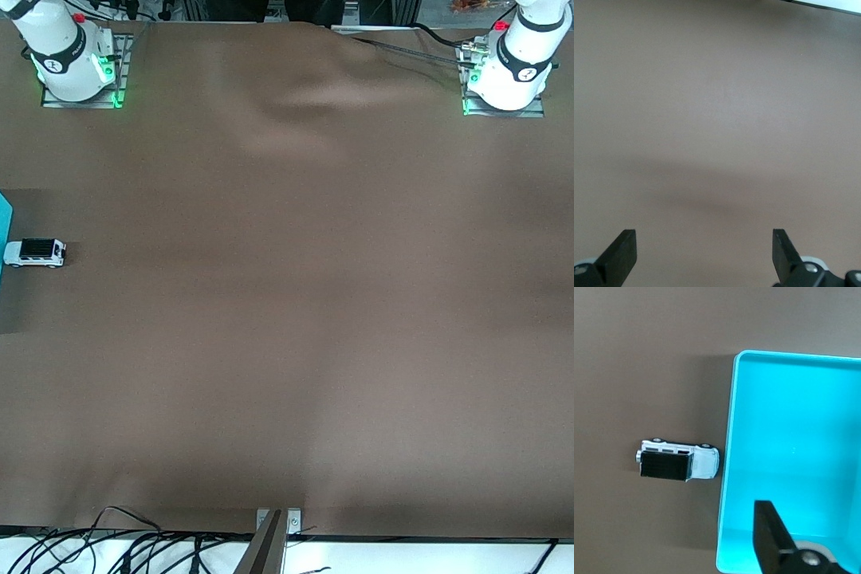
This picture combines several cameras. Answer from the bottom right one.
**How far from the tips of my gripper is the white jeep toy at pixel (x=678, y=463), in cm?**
37 centimetres

